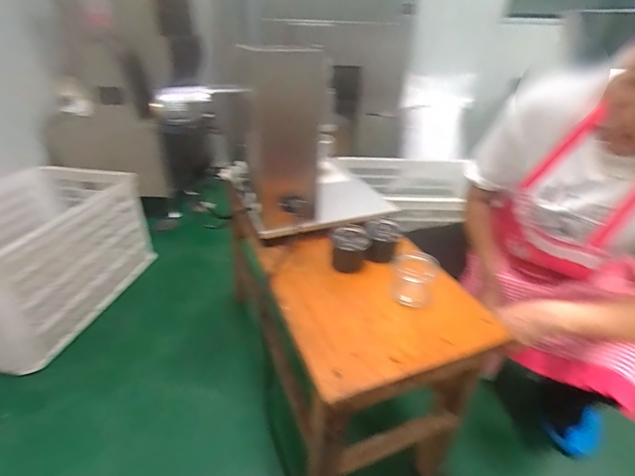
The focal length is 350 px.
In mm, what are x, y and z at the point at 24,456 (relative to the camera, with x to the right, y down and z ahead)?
(-578, 432, 682)

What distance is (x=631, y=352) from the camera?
55.7 centimetres

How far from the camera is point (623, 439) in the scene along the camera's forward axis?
944mm

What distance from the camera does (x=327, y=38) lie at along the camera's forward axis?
1364mm

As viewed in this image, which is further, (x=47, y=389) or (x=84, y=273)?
(x=84, y=273)

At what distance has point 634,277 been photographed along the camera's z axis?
719 mm

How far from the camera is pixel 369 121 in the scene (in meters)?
1.774

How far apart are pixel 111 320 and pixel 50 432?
1.207 feet

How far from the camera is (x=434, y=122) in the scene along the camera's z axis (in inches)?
75.38

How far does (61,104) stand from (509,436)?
6.107 feet

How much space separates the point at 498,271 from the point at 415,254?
0.355m

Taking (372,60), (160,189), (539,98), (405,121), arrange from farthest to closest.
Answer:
(405,121) > (372,60) > (160,189) > (539,98)

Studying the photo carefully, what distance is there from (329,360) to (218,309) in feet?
2.381

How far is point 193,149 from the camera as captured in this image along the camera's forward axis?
1.310 metres

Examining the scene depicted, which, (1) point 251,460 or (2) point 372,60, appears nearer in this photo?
(1) point 251,460

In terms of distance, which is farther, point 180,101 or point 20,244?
point 20,244

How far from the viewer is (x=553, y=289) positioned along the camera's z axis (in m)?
0.723

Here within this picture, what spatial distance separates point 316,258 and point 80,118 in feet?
4.284

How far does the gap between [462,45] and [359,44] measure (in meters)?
0.617

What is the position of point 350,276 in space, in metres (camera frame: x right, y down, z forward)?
(0.057, 0.066, 0.596)

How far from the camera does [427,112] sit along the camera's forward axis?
6.114 feet

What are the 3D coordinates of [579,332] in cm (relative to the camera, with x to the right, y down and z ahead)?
(44.8, 16.1, 58.9)

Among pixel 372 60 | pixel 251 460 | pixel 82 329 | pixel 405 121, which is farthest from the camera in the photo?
pixel 405 121
